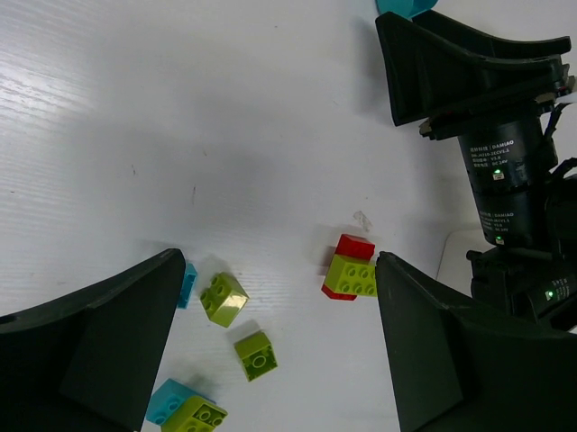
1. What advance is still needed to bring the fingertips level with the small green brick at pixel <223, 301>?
4.6 cm
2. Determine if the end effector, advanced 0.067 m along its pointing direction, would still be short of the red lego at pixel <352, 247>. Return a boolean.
true
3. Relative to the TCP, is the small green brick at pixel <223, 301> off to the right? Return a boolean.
false
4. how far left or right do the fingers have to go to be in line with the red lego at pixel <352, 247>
right 6.6 cm
